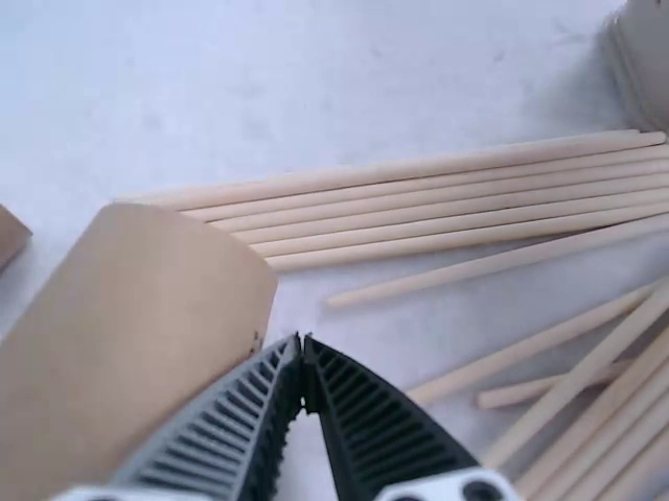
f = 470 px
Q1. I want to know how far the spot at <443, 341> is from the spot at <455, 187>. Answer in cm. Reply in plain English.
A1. Estimated: 5.9 centimetres.

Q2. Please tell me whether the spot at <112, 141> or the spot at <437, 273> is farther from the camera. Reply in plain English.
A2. That's the spot at <112, 141>.

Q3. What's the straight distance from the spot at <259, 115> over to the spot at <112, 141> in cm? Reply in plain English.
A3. ~6.3 centimetres

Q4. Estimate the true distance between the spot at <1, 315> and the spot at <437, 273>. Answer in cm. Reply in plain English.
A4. About 16.4 centimetres apart.

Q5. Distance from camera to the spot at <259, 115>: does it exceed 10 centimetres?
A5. Yep

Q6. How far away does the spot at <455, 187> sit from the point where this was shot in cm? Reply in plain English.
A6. 18.1 centimetres.

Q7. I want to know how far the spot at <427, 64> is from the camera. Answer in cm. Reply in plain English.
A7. 20.1 centimetres, roughly.

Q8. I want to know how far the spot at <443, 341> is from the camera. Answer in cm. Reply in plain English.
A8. I'd estimate 16.3 centimetres.

